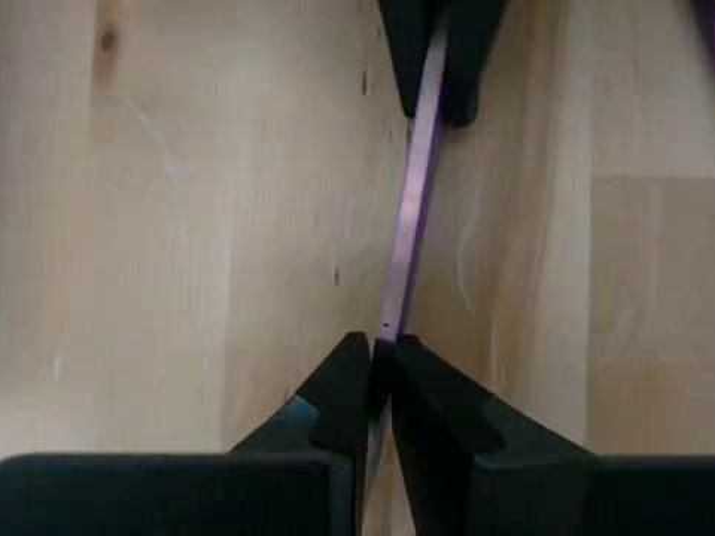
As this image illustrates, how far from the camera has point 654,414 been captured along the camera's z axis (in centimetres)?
11.1

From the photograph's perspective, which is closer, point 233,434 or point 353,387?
point 353,387

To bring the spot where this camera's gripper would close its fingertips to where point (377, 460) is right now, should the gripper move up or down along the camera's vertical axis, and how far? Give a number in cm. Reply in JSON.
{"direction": "down", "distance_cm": 2.4}

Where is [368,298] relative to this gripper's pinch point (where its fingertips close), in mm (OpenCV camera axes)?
(-3, -13, 10)

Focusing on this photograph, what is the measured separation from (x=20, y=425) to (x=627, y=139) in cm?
17.2

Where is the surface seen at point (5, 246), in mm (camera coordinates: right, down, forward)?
(-99, -6, 129)

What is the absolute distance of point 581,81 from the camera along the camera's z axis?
0.388ft

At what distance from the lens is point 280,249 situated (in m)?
0.12

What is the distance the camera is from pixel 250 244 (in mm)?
123

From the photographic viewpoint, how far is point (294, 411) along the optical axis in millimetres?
69

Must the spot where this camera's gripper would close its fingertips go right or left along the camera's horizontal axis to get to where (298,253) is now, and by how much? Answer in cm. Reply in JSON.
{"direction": "left", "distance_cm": 2.0}

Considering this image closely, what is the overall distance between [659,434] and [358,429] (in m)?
0.08

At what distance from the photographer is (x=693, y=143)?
0.12 meters

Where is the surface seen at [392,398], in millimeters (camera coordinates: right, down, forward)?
(7, 26, 96)

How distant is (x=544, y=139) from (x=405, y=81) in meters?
0.04

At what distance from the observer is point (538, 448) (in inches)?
2.34

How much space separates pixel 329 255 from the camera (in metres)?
0.12

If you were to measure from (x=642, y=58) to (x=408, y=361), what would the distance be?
9.3cm

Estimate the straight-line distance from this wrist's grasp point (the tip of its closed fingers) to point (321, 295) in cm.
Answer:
2.2

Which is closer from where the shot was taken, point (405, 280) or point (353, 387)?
point (353, 387)

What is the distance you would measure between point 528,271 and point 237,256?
72mm

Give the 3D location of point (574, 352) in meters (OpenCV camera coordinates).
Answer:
(0.050, 0.020, 0.114)

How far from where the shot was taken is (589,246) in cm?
11.5

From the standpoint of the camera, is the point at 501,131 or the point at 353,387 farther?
the point at 501,131

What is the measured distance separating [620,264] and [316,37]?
3.69 inches
